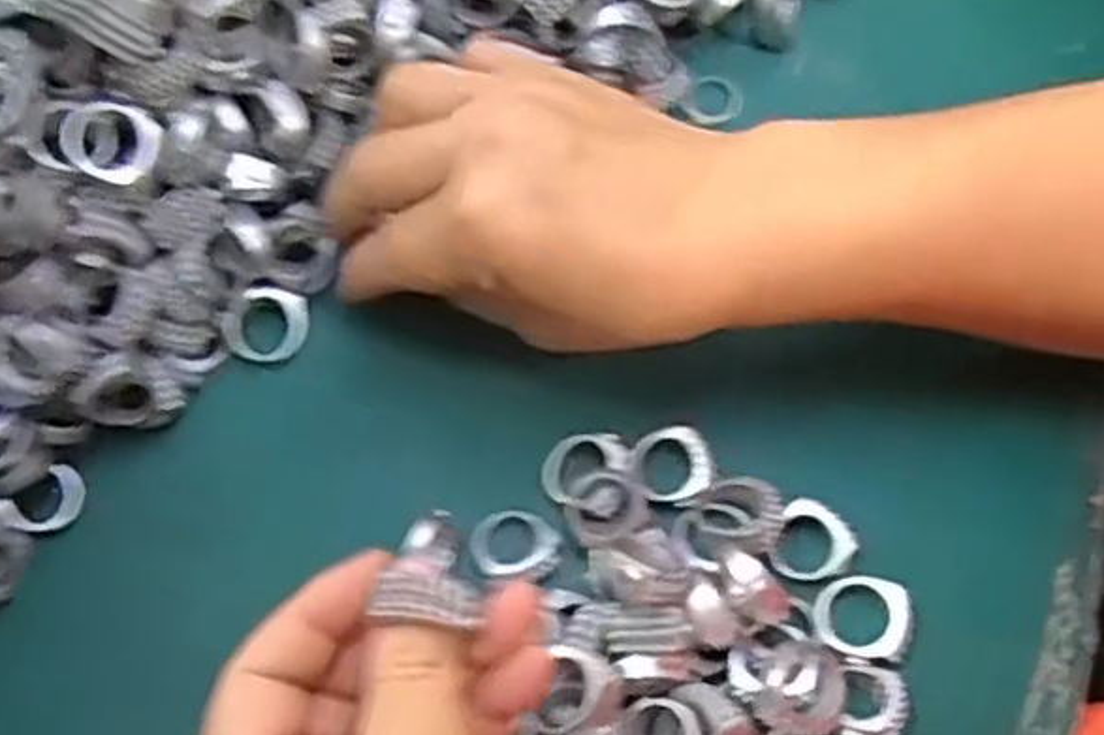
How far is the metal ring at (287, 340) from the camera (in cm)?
35.9
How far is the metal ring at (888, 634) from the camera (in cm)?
32.1
